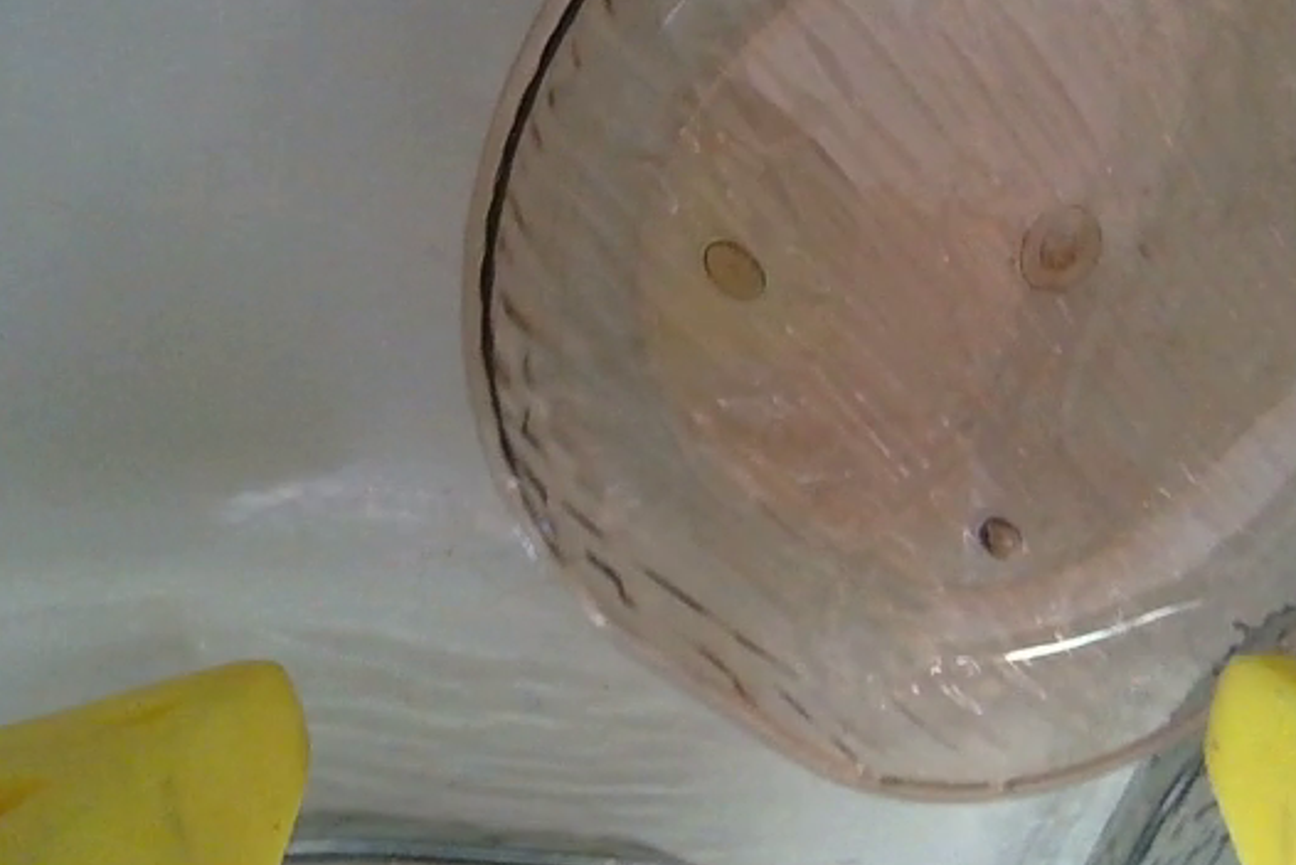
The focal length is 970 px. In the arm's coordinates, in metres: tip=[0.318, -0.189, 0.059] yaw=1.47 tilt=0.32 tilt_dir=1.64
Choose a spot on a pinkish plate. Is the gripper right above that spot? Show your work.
Pinkish plate: pixel (984, 252)
Where the gripper would land: (663, 513)
Gap right in the picture ~ 0.043 m
Gap up in the picture ~ 0.030 m
Picture right, in the arm's axes = (cos(yaw), sin(yaw)) = (cos(1.47), sin(1.47)) = (0.101, 0.995)
Picture up, in the arm's axes = (-sin(yaw), cos(yaw)) = (-0.995, 0.101)
Move = gap right * picture right + gap up * picture up = 0.043 * (0.101, 0.995) + 0.030 * (-0.995, 0.101) = (-0.026, 0.046) m
Goal = tip + move = (0.318, -0.189) + (-0.026, 0.046) = (0.292, -0.143) m
Distance to move = sqrt((-0.026)**2 + 0.046**2) = 0.053 m
Lined up (within 0.02 m)? 0.053 >= 0.02, so no
